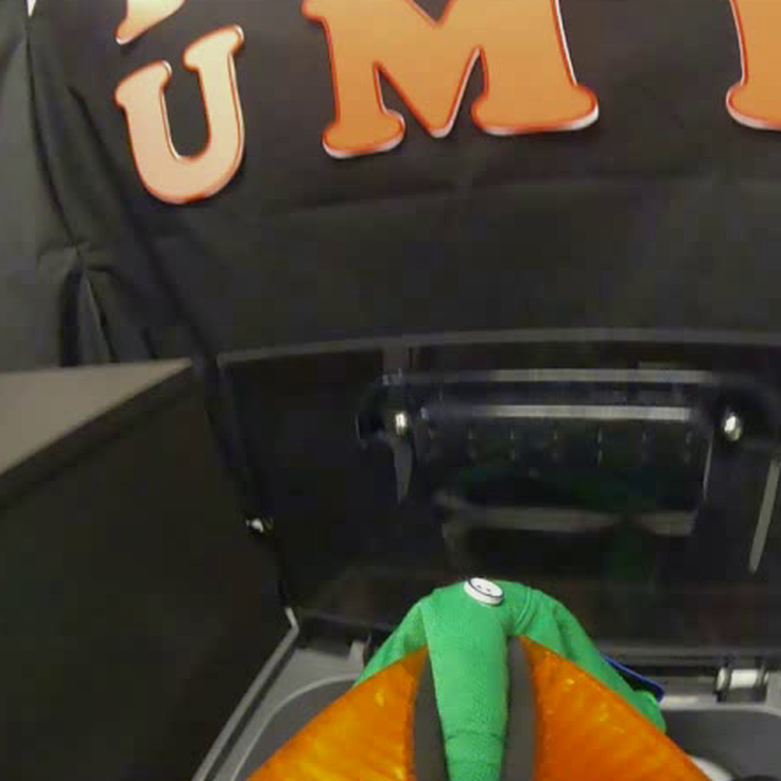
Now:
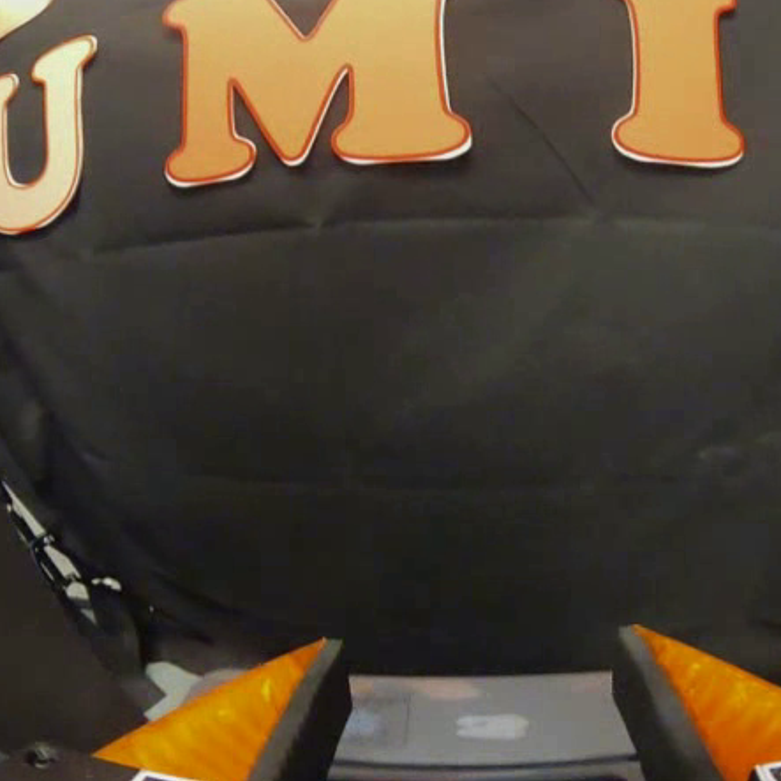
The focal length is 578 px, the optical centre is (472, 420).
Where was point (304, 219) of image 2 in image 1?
[452, 183]
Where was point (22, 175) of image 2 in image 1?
[185, 150]
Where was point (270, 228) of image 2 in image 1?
[422, 192]
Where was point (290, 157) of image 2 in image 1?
[435, 129]
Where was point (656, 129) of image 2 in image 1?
[767, 97]
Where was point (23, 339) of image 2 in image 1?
[193, 298]
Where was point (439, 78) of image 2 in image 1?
[563, 56]
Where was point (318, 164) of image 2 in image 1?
[461, 135]
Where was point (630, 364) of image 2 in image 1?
[759, 317]
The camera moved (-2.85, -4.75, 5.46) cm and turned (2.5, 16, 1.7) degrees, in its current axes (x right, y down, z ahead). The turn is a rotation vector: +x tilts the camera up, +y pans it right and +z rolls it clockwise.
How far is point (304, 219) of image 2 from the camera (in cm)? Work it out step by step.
Same point in image 1: (452, 183)
Lens distortion: too large to triangulate
Depth by eye ≈ 61.4 cm
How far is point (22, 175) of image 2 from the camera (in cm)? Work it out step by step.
Same point in image 1: (185, 150)
Lens distortion: too large to triangulate
Depth by eye ≈ 58.5 cm
